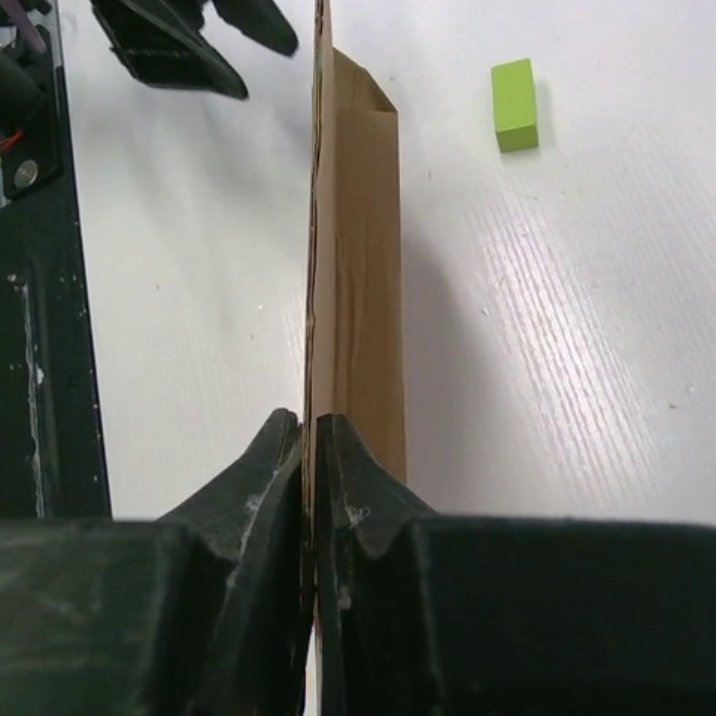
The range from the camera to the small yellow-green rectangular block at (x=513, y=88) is 36.9 cm.
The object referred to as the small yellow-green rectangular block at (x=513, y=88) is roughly 5.5 cm long.
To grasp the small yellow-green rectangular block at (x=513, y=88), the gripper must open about 2.4 cm.
